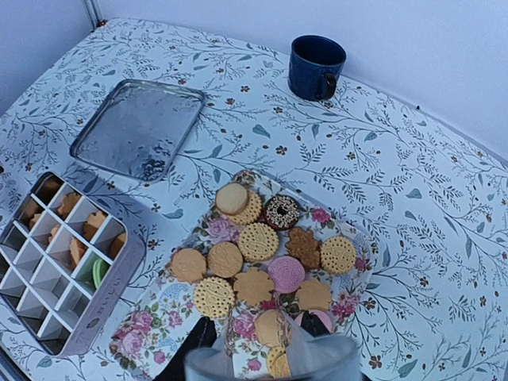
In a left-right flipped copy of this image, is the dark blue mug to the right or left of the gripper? Left
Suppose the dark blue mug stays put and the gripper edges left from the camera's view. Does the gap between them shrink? No
